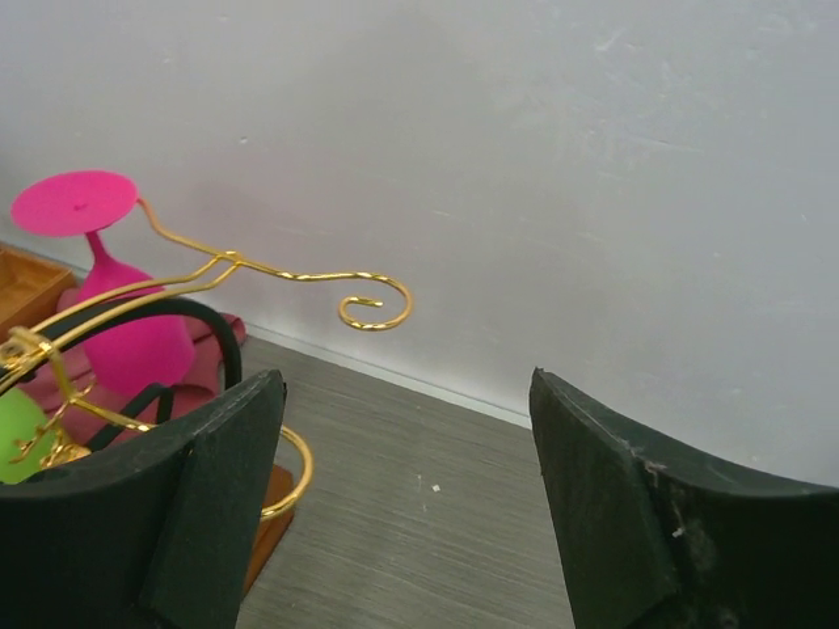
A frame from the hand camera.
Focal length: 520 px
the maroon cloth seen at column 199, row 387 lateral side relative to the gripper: left
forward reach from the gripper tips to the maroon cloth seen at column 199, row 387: 20.5 centimeters
